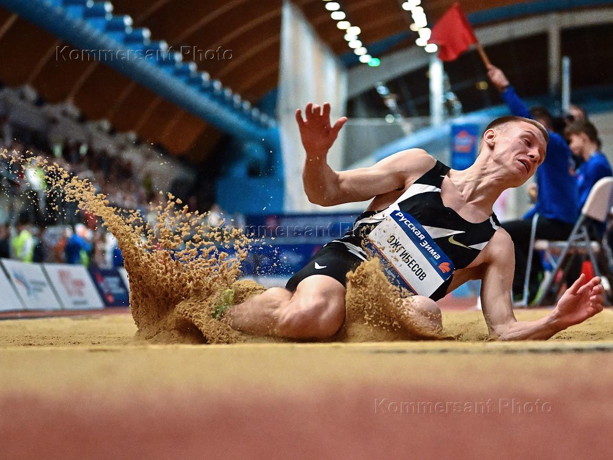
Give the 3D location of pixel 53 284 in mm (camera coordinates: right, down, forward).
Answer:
(-3177, 680, 8932)

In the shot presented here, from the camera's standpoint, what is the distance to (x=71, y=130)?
14.8m

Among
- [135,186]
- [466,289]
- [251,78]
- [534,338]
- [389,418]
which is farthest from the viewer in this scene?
[251,78]

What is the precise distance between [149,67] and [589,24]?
13076mm

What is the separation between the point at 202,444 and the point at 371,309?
0.95m

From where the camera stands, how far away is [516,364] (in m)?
1.49

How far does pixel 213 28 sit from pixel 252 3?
3.44ft

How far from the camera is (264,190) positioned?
15327 mm

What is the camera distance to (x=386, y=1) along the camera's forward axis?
1718 cm

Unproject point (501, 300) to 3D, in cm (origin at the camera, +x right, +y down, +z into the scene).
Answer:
(68, 25, 248)

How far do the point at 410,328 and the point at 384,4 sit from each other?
638 inches

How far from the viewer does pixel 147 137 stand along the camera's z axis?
59.9ft

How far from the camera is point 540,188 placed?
5738 millimetres

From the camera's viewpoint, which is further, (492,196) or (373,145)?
(373,145)

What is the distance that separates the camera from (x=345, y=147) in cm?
1294

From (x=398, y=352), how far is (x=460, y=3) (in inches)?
676

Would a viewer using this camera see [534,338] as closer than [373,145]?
Yes

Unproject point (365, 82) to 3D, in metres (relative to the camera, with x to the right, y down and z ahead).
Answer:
(1.83, -4.55, 22.02)

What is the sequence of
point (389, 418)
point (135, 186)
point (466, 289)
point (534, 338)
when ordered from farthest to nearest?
1. point (135, 186)
2. point (466, 289)
3. point (534, 338)
4. point (389, 418)

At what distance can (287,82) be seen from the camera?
16155 mm

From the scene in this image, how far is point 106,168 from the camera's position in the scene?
13.7 metres

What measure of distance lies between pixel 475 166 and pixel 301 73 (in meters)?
14.5

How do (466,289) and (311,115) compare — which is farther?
(466,289)
